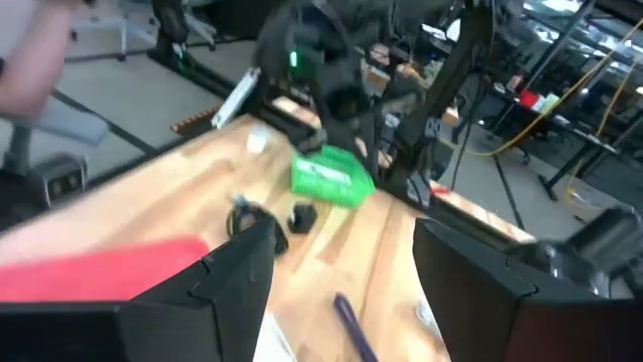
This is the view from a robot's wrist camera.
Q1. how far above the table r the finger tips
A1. 27.3 cm

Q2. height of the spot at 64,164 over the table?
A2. 5.2 cm

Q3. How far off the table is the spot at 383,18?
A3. 30.5 cm

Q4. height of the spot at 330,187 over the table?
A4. 3.6 cm

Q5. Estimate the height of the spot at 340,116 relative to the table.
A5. 18.7 cm

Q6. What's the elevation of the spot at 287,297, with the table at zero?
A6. 0.0 cm

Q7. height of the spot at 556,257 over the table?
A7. 18.5 cm

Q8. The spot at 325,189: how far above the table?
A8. 2.8 cm

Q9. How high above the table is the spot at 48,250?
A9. 0.0 cm

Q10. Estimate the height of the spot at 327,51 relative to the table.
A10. 24.4 cm

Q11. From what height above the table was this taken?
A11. 34.1 cm

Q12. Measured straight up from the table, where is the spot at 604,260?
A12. 21.1 cm

